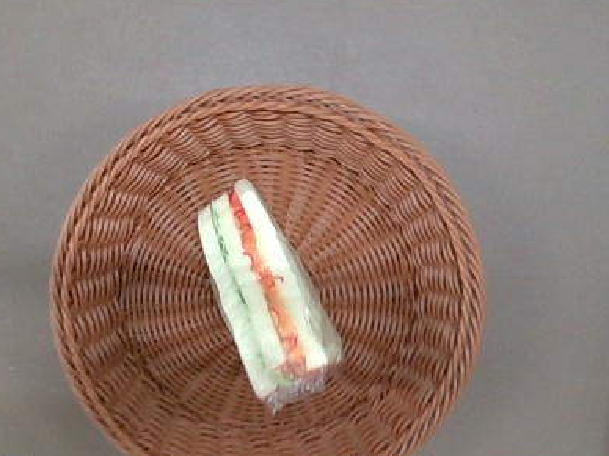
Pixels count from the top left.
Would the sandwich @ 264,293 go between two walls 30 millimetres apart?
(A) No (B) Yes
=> (A)
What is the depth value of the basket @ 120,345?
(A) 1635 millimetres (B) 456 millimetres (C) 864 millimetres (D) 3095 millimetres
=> (B)
